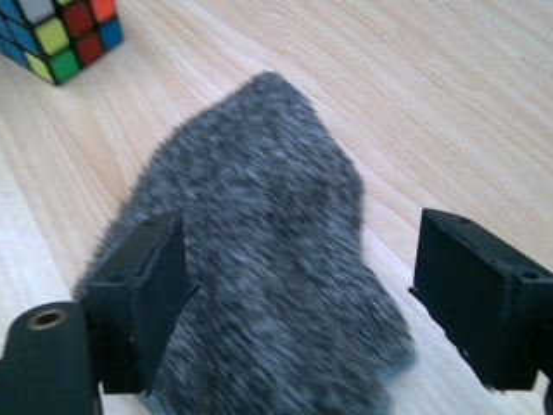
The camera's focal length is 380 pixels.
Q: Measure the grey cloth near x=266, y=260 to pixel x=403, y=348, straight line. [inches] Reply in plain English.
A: A string stretched from the grey cloth near x=266, y=260 to pixel x=403, y=348 would measure 2.7 inches.
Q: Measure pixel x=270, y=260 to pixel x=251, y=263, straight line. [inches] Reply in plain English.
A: A string stretched from pixel x=270, y=260 to pixel x=251, y=263 would measure 0.3 inches.
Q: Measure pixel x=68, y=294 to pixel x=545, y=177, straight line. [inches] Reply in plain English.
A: A string stretched from pixel x=68, y=294 to pixel x=545, y=177 would measure 10.4 inches.
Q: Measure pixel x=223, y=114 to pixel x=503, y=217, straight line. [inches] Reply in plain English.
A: A string stretched from pixel x=223, y=114 to pixel x=503, y=217 would measure 6.5 inches.
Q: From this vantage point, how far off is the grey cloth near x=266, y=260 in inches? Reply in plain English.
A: From the lens, the grey cloth near x=266, y=260 is about 6.5 inches away.
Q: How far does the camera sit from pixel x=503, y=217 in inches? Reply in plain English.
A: Pixel x=503, y=217 has a depth from the camera of 8.1 inches.
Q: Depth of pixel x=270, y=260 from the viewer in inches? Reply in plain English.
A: Pixel x=270, y=260 has a depth from the camera of 6.5 inches.
